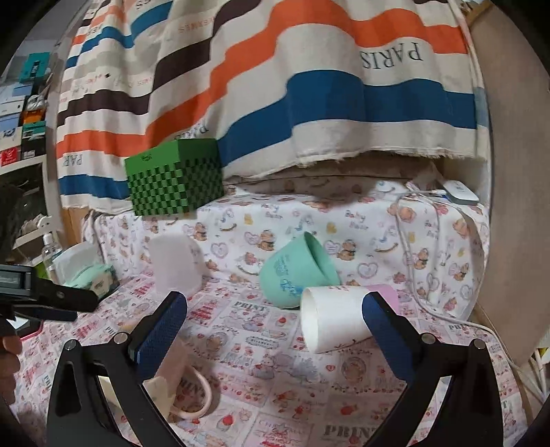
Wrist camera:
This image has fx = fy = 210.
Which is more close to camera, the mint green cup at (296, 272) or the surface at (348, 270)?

The mint green cup at (296, 272)

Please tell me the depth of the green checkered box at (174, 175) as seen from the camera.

Approx. 33.5 cm

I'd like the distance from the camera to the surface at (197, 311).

Approx. 31.4 cm

